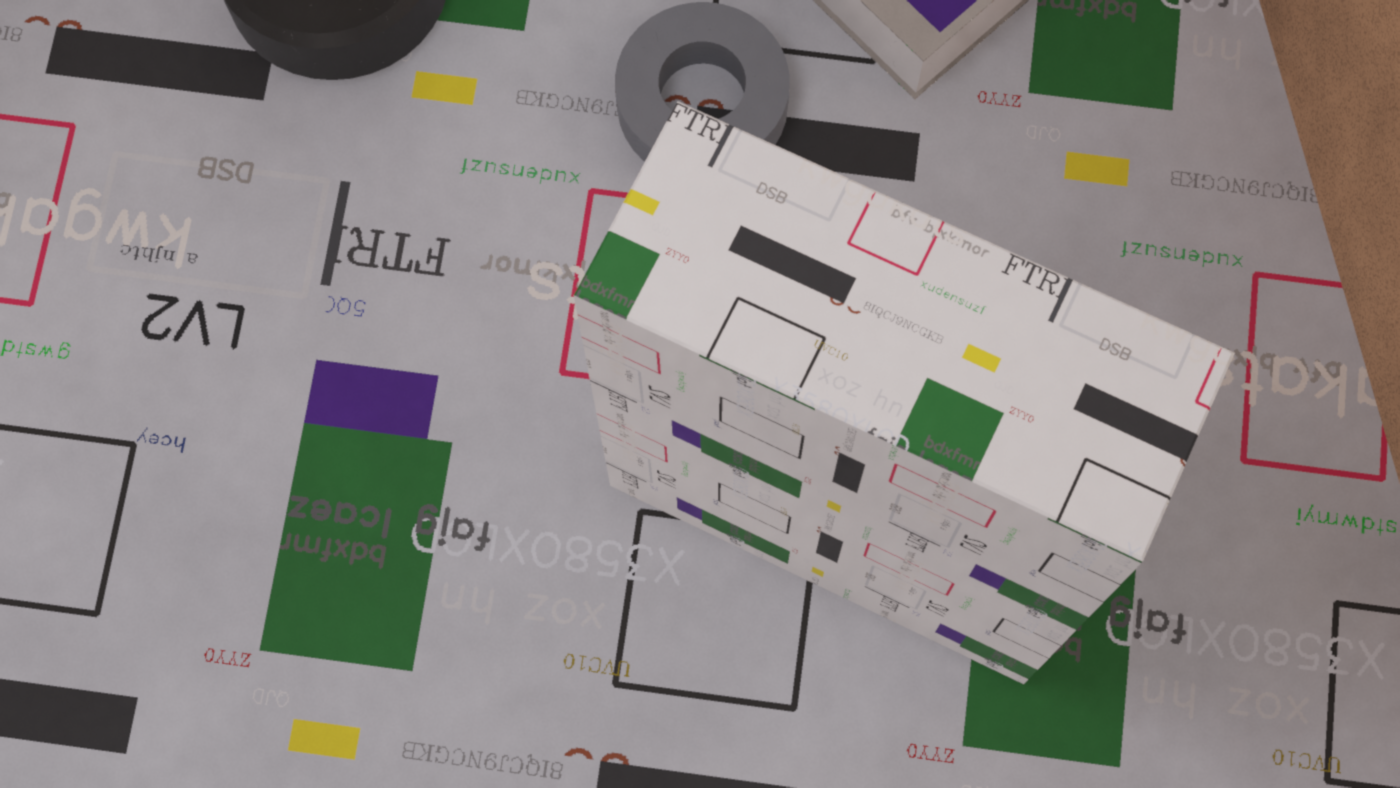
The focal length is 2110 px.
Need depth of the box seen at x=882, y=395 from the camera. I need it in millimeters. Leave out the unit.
537
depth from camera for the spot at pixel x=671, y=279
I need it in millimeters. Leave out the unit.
546
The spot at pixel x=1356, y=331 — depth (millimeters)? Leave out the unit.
760
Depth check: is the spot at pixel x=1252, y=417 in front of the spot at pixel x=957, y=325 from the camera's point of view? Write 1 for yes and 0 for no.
0
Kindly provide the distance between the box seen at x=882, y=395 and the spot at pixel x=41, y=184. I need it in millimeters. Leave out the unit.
386
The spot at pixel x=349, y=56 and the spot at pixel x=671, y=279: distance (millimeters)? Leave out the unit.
270
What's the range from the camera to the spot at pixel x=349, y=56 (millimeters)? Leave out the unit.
769
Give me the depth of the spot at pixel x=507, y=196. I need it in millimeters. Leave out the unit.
777
